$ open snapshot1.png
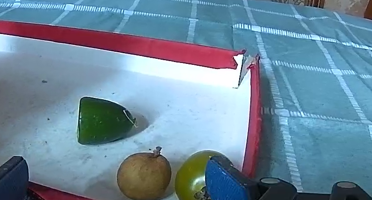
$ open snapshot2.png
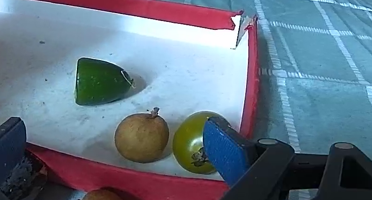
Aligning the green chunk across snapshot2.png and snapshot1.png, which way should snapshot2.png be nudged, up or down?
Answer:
down
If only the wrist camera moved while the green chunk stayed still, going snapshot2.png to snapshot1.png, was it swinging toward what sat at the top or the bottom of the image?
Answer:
the top
